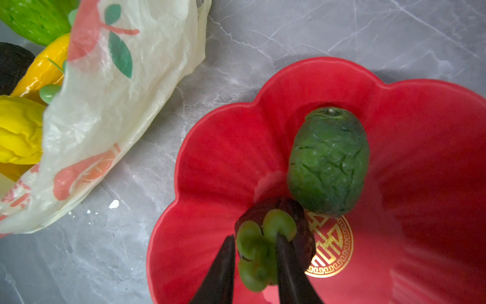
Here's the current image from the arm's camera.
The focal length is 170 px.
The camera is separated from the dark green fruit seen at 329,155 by 10.2 centimeters.
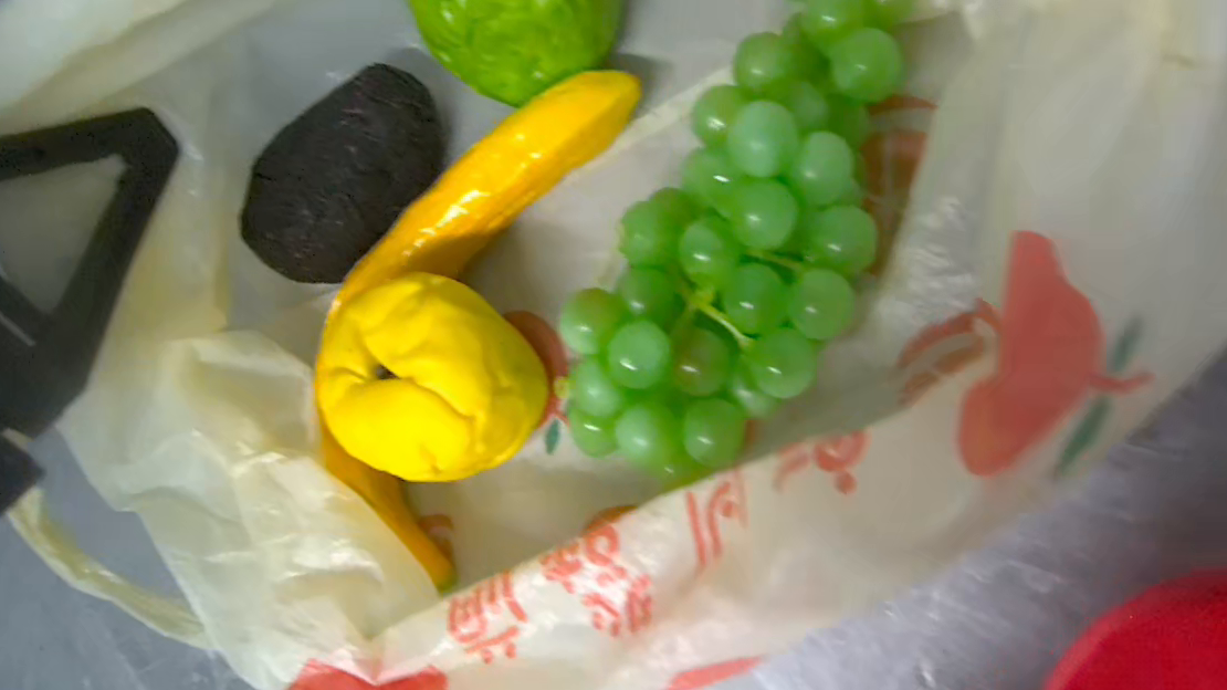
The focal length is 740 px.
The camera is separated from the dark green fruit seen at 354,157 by 26.9 centimeters.
